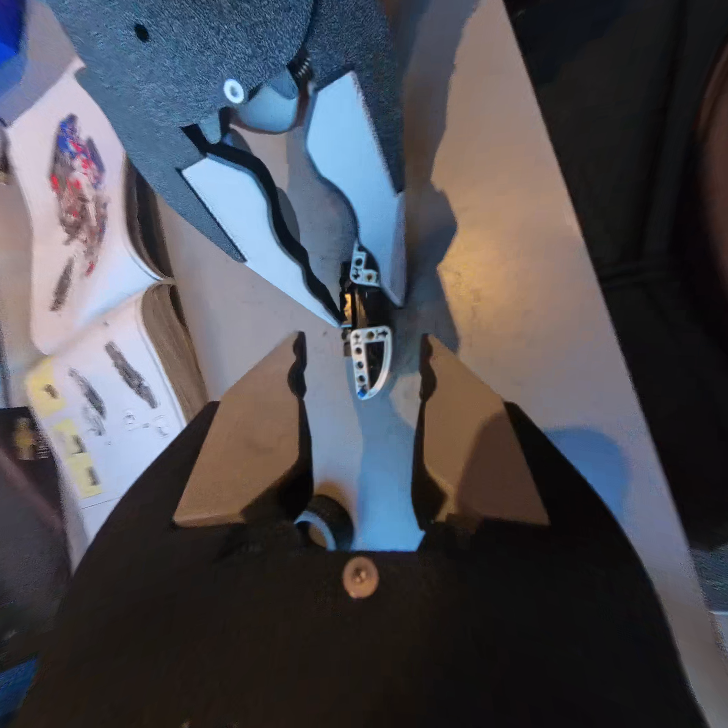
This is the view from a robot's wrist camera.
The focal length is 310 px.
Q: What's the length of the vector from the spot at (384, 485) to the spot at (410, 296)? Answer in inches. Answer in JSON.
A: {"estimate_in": 4.5}
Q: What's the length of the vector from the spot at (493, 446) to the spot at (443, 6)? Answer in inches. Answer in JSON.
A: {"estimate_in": 9.1}
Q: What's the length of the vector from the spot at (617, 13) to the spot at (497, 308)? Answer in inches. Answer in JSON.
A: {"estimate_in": 9.0}
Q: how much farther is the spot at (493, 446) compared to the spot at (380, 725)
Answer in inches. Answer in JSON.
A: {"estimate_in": 1.6}
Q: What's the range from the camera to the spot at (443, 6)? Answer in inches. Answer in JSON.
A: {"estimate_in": 6.5}
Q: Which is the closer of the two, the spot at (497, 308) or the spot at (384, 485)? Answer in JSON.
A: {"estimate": "spot at (497, 308)"}
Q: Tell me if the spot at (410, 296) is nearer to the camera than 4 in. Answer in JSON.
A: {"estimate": false}
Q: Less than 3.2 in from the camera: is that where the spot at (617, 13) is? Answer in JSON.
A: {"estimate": false}
